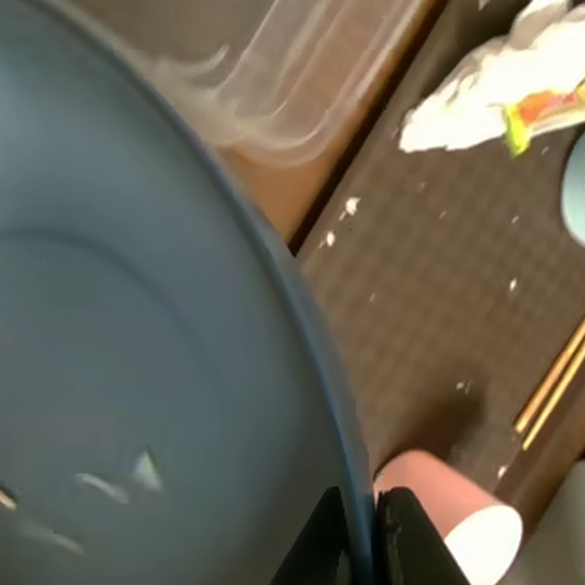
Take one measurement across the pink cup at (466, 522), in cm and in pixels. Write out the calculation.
Actual size ≈ 9.9 cm
Edge pixels: (400, 456), (509, 565)
Apparent size = √((509 - 400)² + (565 - 456)²) = 154 px
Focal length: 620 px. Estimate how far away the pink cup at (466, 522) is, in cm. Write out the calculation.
Depth = focal length · actual size / apparent size = 620 · 9.9 / 154 = 39.9 cm
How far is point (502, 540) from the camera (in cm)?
39.3
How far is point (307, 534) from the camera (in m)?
0.075
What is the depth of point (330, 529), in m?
0.077
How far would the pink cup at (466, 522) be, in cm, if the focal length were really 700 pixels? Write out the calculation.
Depth = focal length · actual size / apparent size = 700 · 9.9 / 154 = 45.0 cm
